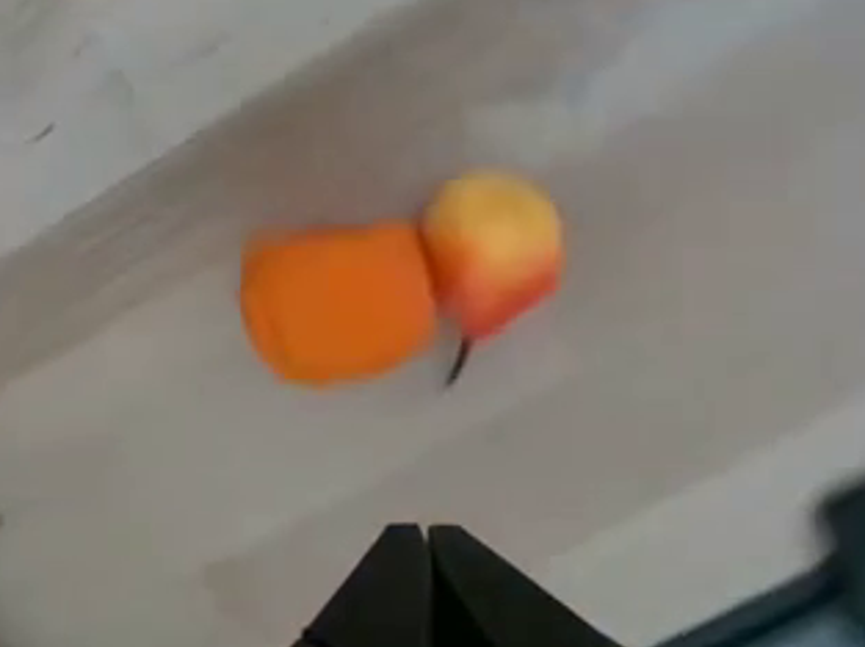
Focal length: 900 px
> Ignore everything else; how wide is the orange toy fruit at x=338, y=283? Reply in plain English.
The width of the orange toy fruit at x=338, y=283 is 42 mm.
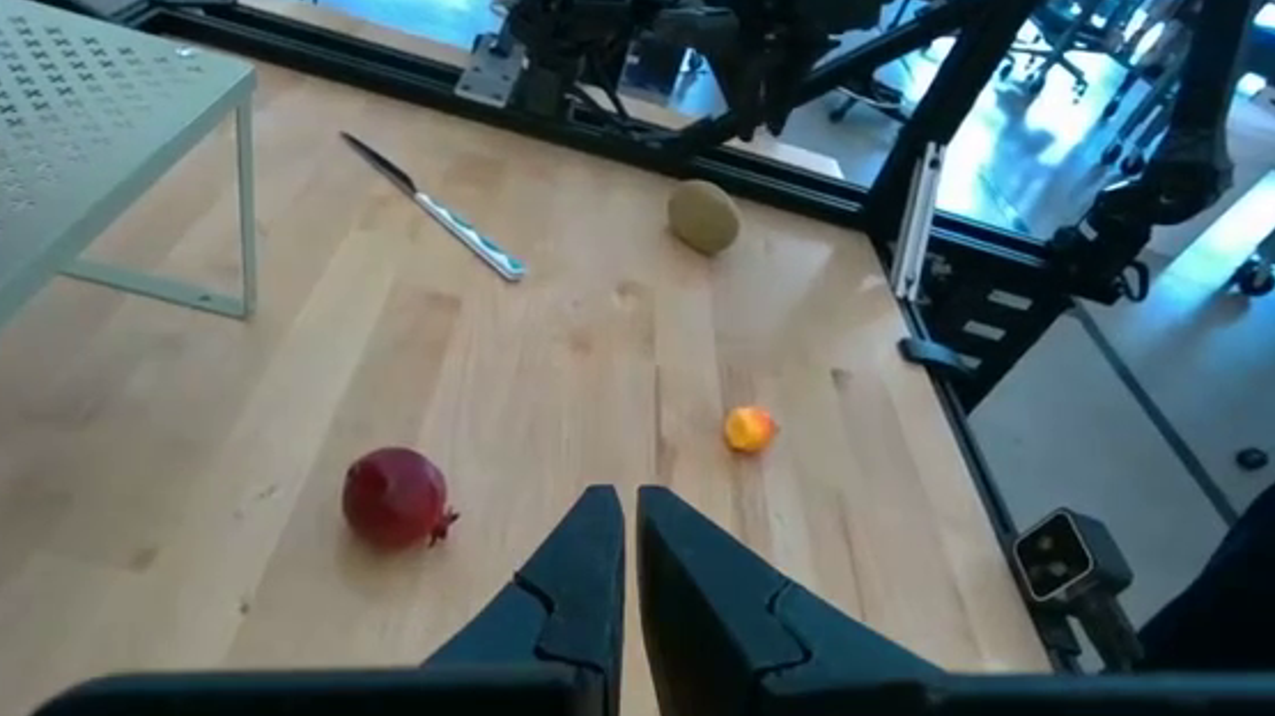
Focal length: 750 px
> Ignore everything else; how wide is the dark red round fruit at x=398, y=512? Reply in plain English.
The width of the dark red round fruit at x=398, y=512 is 49 mm.
